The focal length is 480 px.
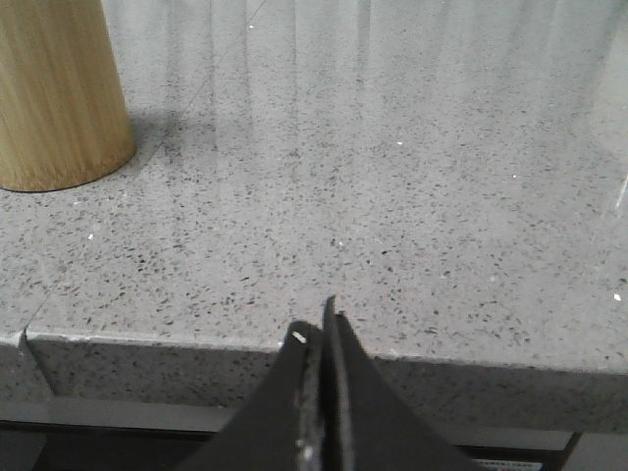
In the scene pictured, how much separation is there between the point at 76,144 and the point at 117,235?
0.060m

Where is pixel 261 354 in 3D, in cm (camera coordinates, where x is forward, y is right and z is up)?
(17.2, -1.8, -4.6)

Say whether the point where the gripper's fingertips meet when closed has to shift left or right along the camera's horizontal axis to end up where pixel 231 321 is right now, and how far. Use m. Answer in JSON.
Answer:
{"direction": "left", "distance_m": 0.033}

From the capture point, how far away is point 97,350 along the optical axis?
178mm

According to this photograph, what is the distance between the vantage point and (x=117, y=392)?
7.44 inches

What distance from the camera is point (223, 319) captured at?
183 millimetres

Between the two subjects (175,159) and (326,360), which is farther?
(175,159)

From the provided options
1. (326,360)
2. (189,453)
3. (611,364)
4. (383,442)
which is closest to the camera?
(383,442)

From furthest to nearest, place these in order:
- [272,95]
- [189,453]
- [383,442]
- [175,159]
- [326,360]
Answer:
[272,95], [175,159], [189,453], [326,360], [383,442]

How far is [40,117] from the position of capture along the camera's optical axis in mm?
235

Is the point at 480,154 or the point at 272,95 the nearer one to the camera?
the point at 480,154

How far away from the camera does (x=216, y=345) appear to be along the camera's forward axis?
0.568 feet

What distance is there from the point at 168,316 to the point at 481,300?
0.121 m

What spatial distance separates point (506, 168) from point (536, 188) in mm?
23

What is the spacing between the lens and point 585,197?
9.83 inches

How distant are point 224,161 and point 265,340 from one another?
0.139 m

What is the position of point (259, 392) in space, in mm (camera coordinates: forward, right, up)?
(82, -9, -28)

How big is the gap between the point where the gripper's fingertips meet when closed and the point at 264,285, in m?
0.084

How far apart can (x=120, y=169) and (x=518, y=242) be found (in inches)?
8.41

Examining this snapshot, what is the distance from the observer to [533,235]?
0.224 metres

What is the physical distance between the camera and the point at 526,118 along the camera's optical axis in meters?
0.330

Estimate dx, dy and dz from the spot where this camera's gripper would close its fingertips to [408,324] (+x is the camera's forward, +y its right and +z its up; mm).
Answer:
(64, 33, -5)

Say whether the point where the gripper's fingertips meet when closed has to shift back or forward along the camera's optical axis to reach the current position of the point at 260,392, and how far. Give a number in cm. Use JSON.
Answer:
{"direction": "back", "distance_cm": 3.5}

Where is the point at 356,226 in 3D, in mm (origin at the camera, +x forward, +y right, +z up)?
(231, 22, -1)

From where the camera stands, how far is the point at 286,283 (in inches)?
7.83

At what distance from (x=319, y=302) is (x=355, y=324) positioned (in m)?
0.017

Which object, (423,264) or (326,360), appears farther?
(423,264)
